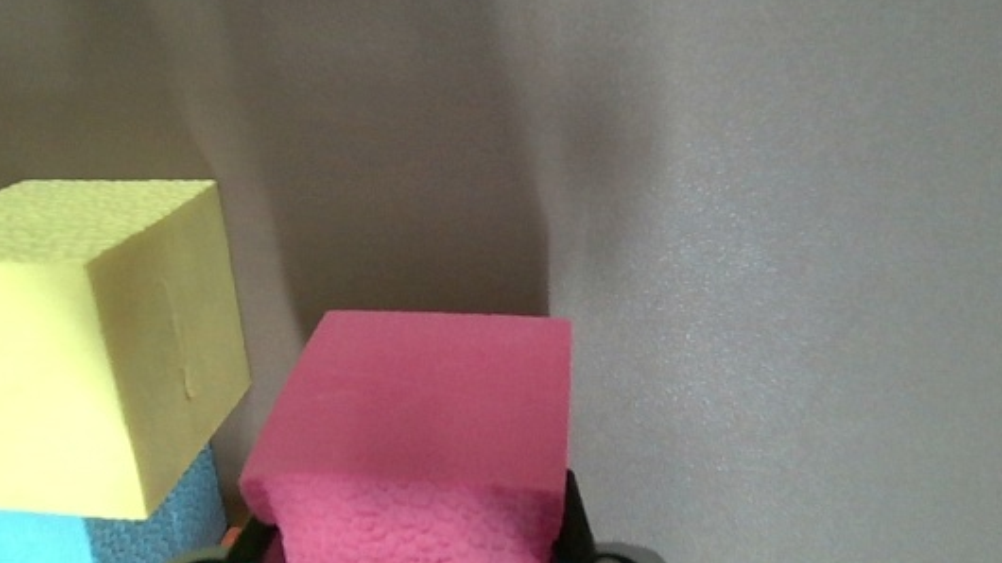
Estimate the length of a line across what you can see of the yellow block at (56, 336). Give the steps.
True size ~ 8.5 cm
Edge pixels: (56, 182), (56, 511)
Apparent size = 511 - 182 = 329 px
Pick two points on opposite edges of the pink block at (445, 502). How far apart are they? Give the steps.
True size ~ 5.4 cm
Edge pixels: (244, 495), (559, 506)
Apparent size = sqrt((559 - 244)**2 + (506 - 495)**2) = 315 px
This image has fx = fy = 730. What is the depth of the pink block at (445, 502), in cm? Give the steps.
Distance from the camera = focal length * true size / apparent size = 730 * 5.4 / 315 = 12.5 cm
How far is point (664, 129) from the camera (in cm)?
18.1
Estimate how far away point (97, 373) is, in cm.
15.1
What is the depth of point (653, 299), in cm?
19.6
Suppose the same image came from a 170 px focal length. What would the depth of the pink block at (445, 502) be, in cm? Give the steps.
Distance from the camera = focal length * true size / apparent size = 170 * 5.4 / 315 = 2.9 cm
